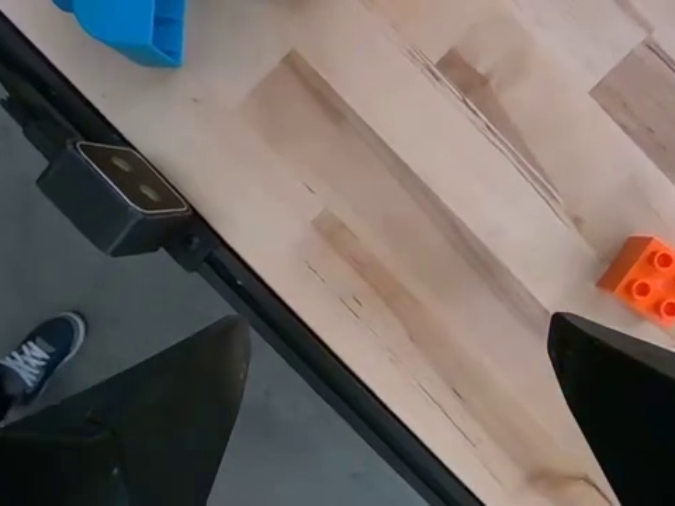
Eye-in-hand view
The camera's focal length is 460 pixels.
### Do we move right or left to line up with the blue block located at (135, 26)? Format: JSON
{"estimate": "left"}

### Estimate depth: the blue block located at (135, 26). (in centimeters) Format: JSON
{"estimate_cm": 19.8}

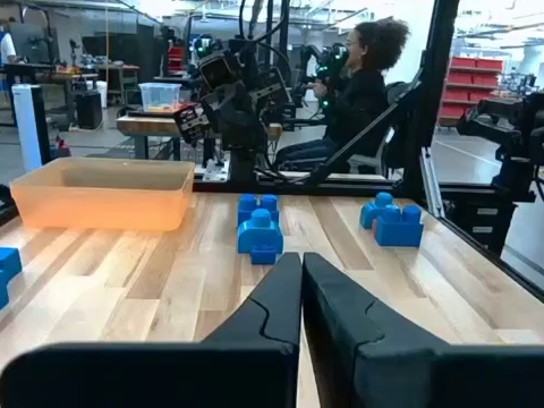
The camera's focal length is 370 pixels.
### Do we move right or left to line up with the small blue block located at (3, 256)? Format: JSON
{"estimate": "left"}

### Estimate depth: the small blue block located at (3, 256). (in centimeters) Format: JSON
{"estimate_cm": 40.1}

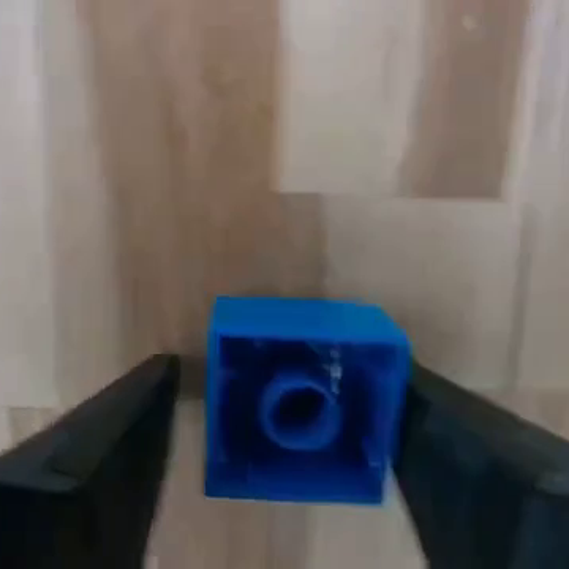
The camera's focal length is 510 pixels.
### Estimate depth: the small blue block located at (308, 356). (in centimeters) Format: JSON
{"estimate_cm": 8.7}

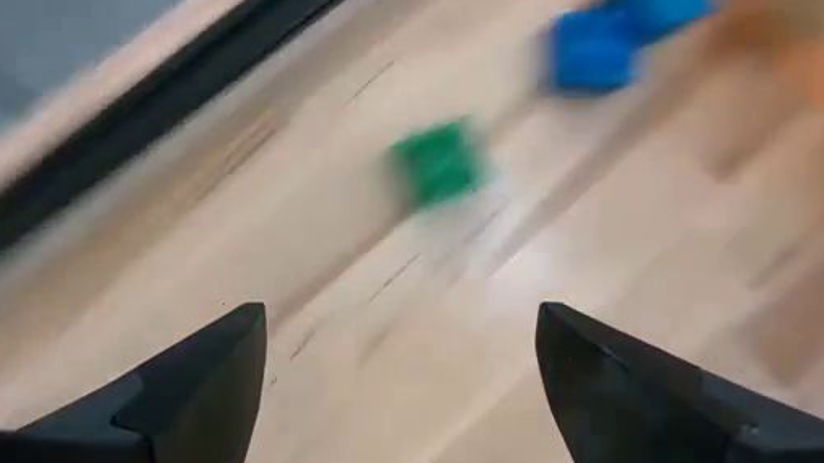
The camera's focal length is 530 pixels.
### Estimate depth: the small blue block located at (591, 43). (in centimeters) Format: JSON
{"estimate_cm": 22.7}

